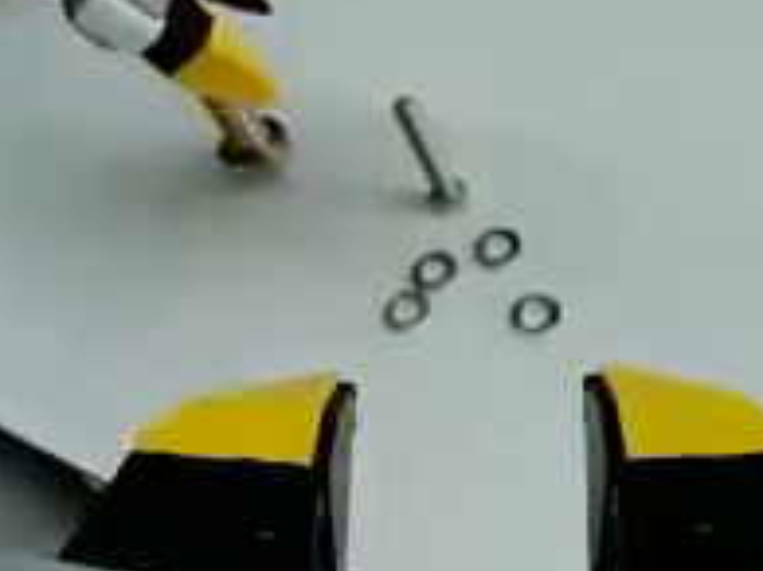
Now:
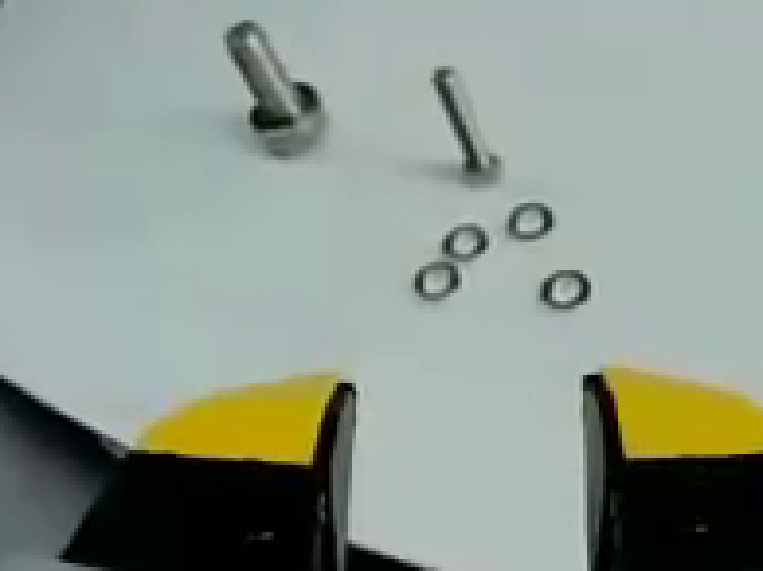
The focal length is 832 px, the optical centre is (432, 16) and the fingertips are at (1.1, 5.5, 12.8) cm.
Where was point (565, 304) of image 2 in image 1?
[535, 328]
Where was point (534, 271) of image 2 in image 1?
[502, 296]
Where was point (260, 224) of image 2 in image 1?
[230, 260]
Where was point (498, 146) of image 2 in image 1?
[463, 172]
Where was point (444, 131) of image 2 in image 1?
[407, 159]
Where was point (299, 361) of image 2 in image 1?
[290, 368]
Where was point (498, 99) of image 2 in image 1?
[462, 121]
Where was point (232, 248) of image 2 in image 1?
[205, 282]
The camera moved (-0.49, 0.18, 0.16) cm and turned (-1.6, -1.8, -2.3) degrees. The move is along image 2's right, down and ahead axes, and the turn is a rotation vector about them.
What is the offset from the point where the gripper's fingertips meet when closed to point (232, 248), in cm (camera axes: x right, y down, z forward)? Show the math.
Same point in image 1: (205, 282)
Lens distortion: too large to triangulate
Estimated depth ≈ 36.3 cm
Right of the camera ≈ -9.2 cm
Down from the camera ≈ 10.6 cm
From the fingertips = (right, down, depth) - fingertips = (-9.2, 10.6, 36.3) - (1.1, 5.5, 12.8) = (-10.3, 5.1, 23.5) cm
Between the fingers? no
